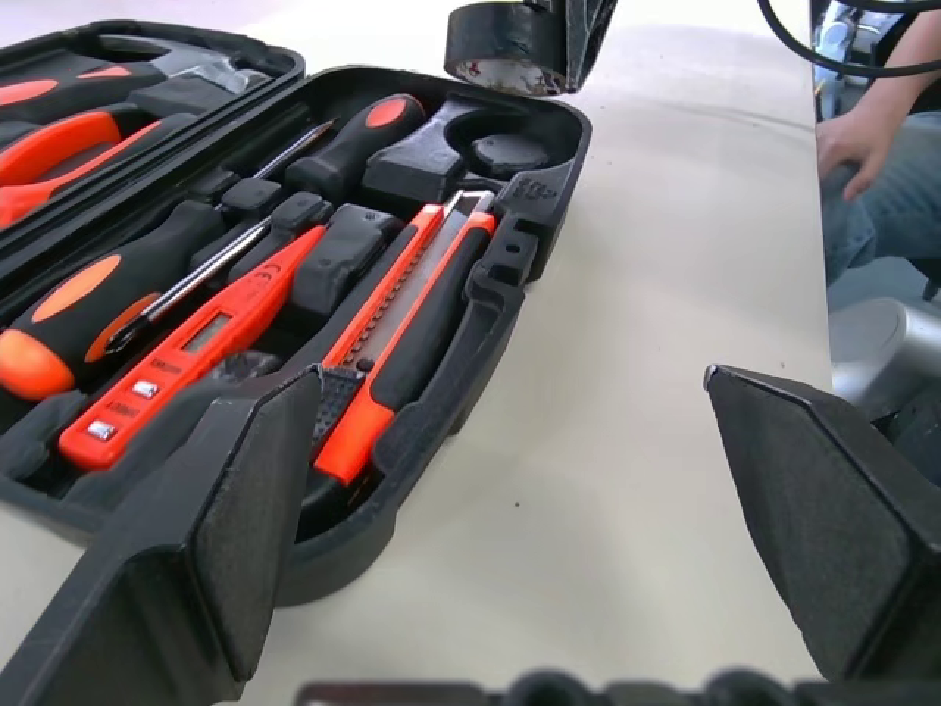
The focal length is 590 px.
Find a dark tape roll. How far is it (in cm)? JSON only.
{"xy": [505, 47], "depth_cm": 21.6}
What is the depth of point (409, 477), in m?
0.13
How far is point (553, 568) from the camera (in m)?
0.14
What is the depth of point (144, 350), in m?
0.17
